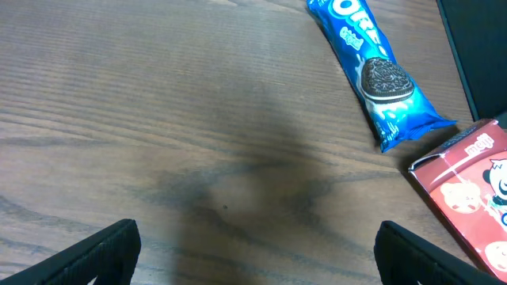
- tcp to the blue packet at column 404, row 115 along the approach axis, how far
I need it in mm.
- Around 116 millimeters
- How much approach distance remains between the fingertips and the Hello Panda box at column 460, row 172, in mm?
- Around 78 millimeters
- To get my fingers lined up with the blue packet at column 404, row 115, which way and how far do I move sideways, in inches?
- Right by 4.6 inches
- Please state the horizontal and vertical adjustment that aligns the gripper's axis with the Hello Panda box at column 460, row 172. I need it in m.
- Right by 0.142 meters / down by 0.024 meters
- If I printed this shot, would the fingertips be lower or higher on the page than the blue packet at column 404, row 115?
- Lower
